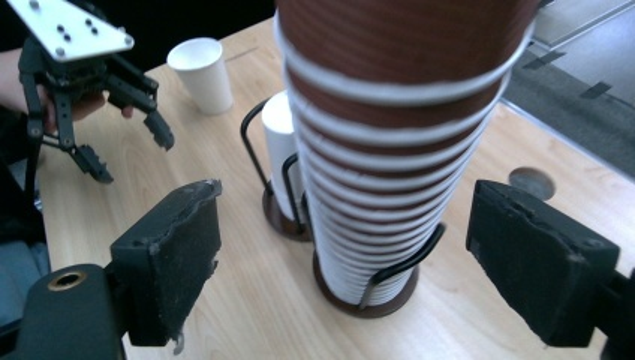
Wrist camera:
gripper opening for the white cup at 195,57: 0.062 m
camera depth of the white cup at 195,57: 0.476 m
